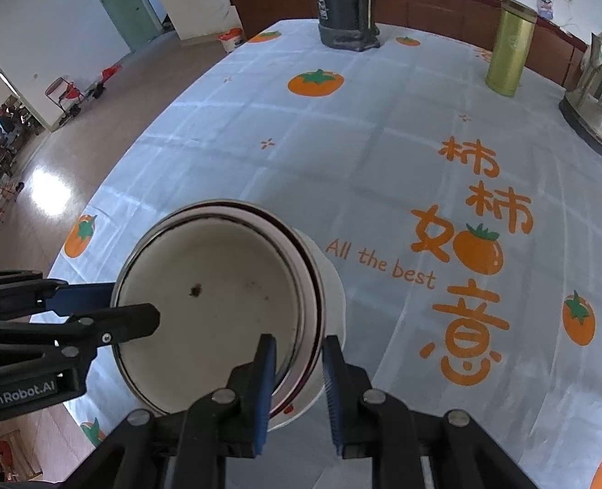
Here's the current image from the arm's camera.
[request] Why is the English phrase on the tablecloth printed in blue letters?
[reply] It's printed in orange, not blue.
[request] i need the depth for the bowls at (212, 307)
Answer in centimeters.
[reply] That's 16.6 centimeters.
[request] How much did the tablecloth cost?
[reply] I can't tell its price from a photo.
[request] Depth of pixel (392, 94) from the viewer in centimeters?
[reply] I'd estimate 36.0 centimeters.
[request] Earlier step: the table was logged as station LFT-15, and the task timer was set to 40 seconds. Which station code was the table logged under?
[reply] LFT-15
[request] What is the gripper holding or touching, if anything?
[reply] The rim of the stacked round dishes, it seems.
